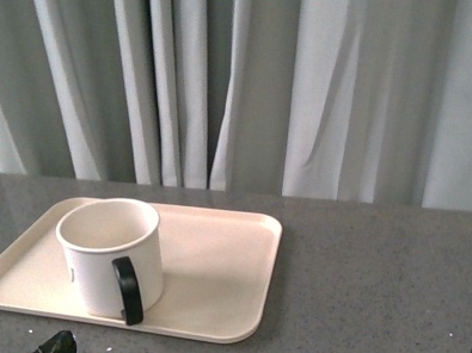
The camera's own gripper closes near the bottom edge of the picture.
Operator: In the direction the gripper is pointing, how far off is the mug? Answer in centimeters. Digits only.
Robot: 35.2
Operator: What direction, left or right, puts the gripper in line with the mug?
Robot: left
